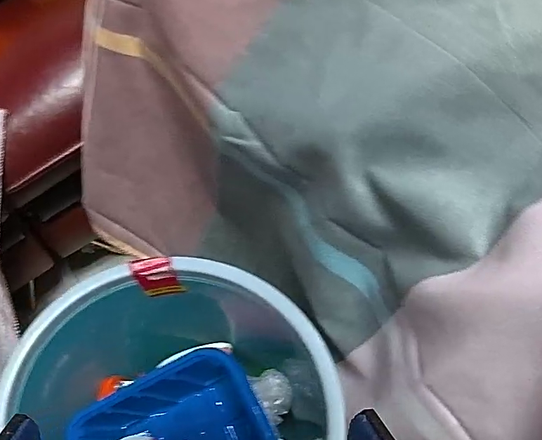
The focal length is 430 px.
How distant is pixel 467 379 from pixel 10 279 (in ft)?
2.261

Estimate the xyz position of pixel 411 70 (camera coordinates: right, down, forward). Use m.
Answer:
(0.060, -0.064, 0.167)

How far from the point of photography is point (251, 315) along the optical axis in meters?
0.304

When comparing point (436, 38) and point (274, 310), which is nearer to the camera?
point (436, 38)

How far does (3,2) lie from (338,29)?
78.1 centimetres

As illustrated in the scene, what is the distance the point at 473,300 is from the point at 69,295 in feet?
0.836

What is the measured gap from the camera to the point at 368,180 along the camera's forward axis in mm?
187

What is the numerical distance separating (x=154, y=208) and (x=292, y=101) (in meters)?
0.206

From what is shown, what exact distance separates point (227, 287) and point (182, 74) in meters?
0.144

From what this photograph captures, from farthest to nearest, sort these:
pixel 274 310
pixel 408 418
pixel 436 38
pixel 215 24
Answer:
pixel 274 310 > pixel 215 24 > pixel 408 418 > pixel 436 38

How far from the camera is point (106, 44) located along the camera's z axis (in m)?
0.282

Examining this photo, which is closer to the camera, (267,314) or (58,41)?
(267,314)

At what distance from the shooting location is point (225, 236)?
1.136 ft

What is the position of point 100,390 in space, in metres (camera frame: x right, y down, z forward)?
(-0.148, 0.147, 0.333)

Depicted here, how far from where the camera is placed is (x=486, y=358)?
0.488 ft

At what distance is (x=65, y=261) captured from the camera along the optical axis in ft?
2.382

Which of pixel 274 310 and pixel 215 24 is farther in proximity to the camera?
pixel 274 310

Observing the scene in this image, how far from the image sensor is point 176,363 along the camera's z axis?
254mm

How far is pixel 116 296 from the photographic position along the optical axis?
0.974 ft

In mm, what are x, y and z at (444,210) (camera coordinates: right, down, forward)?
(71, -6, 167)

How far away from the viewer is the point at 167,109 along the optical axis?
0.302 m

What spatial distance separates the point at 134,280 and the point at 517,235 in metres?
0.245

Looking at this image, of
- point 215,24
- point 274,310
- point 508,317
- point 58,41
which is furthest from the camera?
point 58,41
